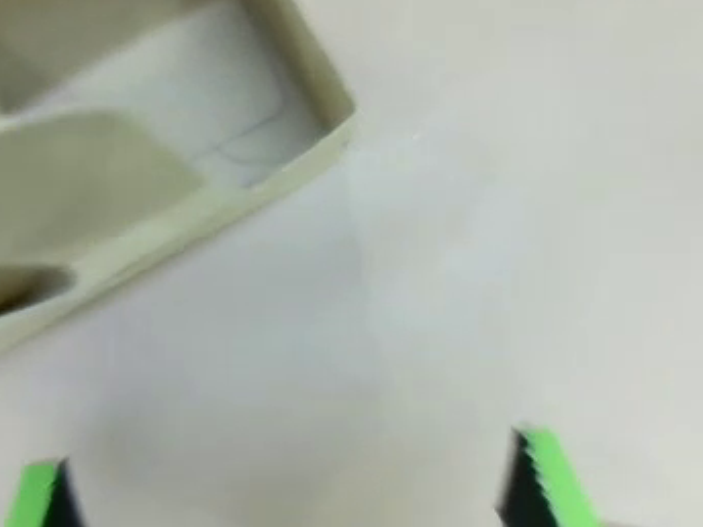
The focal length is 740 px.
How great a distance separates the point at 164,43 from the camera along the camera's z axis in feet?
0.96

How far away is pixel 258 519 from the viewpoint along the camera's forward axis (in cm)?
29.0

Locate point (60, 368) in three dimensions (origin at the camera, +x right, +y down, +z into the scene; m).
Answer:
(-0.120, 0.044, 0.287)

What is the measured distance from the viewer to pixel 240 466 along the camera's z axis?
11.44 inches

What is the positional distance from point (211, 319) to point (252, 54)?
0.361 feet

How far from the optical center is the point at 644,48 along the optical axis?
306 mm

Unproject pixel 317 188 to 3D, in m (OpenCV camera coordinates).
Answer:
(-0.013, -0.030, 0.296)

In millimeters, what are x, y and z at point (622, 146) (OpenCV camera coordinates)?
(118, -50, 304)

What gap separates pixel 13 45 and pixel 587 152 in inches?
9.08

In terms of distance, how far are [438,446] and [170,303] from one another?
123 mm

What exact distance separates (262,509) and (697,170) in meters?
0.24

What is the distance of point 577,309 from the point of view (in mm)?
300

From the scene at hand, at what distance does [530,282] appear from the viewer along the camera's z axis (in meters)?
0.30

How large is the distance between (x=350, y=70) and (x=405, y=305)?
0.10 meters

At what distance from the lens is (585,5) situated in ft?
1.00

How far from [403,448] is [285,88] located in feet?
0.50

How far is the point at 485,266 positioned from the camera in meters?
0.30

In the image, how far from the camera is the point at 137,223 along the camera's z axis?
18.3 centimetres
